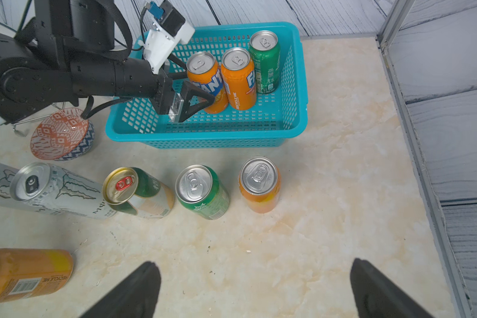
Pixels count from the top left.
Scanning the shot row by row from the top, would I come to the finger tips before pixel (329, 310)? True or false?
True.

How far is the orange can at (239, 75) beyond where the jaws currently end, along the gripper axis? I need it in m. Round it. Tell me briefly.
0.32 meters.

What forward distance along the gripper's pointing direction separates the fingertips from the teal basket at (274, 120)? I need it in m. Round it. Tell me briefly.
Around 0.36 meters to go.

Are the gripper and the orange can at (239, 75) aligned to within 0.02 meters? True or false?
False

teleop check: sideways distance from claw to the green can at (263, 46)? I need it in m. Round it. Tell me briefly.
Maybe 0.01 meters right.

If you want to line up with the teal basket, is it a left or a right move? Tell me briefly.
Right for the teal basket.

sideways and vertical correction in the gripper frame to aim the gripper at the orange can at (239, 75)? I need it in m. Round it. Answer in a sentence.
The gripper should go 0.03 meters left and 0.04 meters up.

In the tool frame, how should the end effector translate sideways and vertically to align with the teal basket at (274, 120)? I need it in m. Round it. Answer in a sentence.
It's 0.04 meters right and 0.06 meters down.

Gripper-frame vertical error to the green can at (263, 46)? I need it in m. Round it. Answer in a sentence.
The up/down offset of the green can at (263, 46) from the tool axis, in the gripper's frame, is 0.08 meters up.

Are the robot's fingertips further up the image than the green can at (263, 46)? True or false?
False.

